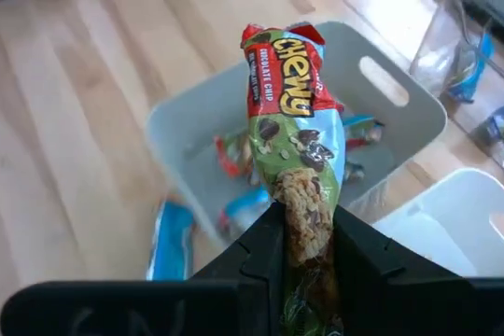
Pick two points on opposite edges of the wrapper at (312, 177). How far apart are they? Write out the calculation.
Physical span ≈ 2.6 cm
Edges: (263, 182), (342, 175)
Span in pixels = √((342 − 263)² + (182 − 175)²) = 79 px
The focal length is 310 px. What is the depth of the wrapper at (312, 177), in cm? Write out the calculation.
Depth = focal length × physical span / span in pixels = 310 × 2.6 / 79 = 10.2 cm
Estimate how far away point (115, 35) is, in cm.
35.7
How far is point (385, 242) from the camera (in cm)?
7.4
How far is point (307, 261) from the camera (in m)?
0.086
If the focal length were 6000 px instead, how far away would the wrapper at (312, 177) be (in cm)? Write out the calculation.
Depth = focal length × physical span / span in pixels = 6000 × 2.6 / 79 = 197.5 cm
